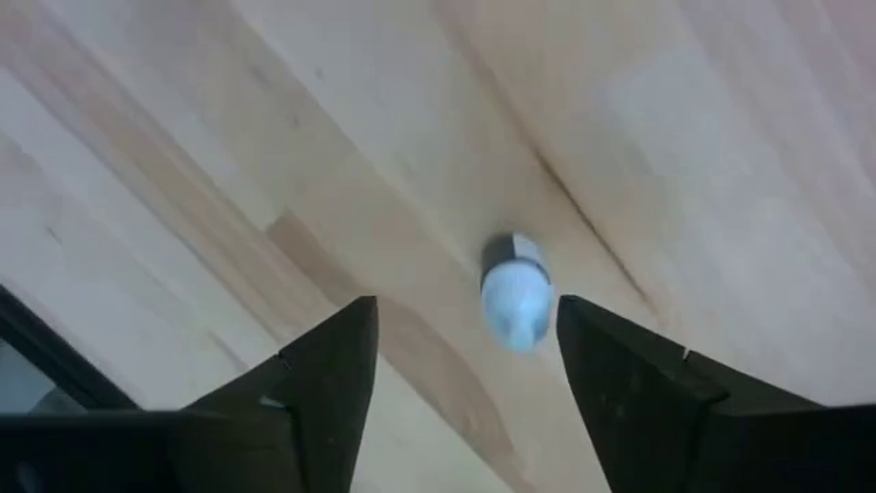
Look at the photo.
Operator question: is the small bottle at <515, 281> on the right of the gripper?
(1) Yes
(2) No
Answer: 1
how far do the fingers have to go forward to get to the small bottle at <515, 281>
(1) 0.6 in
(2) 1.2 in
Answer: 1
